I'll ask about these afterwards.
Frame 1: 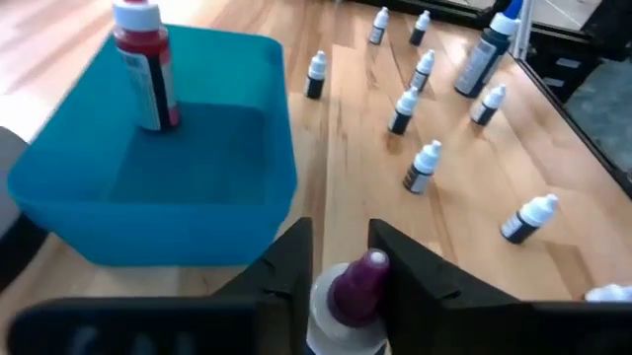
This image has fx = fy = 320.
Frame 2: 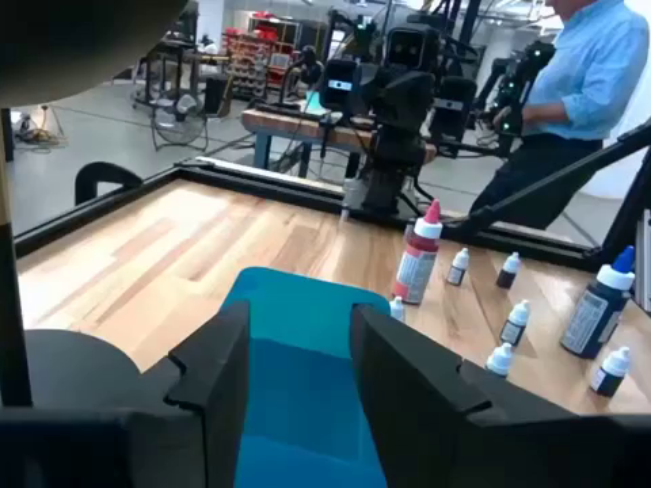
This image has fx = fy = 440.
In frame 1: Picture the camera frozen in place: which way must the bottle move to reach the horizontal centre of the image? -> Right
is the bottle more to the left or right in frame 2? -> Right
